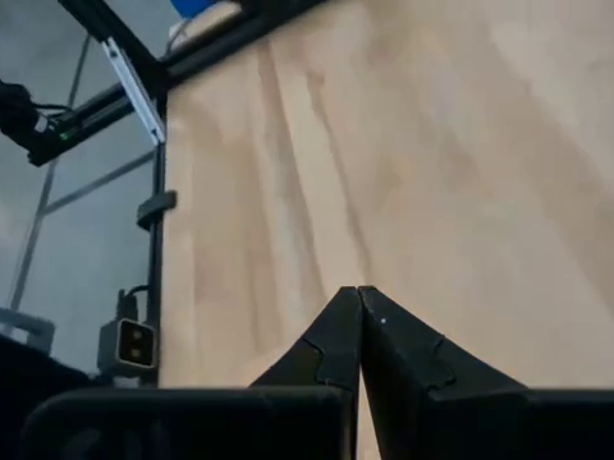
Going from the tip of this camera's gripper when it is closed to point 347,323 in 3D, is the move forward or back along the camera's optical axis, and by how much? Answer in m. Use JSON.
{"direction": "back", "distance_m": 0.028}

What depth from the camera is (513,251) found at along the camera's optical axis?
1.013 feet

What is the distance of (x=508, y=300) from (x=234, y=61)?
505mm

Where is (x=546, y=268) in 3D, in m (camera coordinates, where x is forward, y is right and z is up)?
(0.293, 0.173, -0.028)

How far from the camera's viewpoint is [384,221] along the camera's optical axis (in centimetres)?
37.1

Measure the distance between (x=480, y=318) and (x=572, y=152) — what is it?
0.157 meters

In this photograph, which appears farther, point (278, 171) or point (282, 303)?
point (278, 171)

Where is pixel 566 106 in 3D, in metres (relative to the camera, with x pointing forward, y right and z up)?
(0.347, 0.222, 0.106)

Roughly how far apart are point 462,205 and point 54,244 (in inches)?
84.19

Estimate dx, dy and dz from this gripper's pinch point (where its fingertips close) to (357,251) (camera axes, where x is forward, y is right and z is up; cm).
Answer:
(26.1, 3.3, 0.0)

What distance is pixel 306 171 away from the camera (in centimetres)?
44.2

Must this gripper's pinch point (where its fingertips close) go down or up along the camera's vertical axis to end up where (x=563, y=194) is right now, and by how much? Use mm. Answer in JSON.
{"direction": "up", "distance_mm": 46}

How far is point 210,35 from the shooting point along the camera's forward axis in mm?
641

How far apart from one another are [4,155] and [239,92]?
10.123ft

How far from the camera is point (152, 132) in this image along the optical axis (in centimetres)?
60.7

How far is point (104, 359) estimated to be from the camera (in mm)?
376

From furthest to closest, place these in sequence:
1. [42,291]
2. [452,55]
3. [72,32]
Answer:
[72,32]
[42,291]
[452,55]

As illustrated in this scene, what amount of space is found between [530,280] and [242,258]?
0.859ft

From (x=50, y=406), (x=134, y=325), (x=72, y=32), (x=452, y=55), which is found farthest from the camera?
(x=72, y=32)

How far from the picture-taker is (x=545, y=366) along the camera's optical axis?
10.42 inches

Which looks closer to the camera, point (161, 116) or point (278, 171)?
point (278, 171)

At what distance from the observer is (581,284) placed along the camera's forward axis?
0.278 metres

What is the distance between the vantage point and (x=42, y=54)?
10.925 feet

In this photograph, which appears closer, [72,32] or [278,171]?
[278,171]

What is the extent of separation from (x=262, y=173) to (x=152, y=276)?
6.76 inches

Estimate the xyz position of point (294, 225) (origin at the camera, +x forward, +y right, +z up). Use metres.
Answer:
(0.414, -0.012, 0.004)

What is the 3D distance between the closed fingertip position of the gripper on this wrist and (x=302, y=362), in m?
0.046
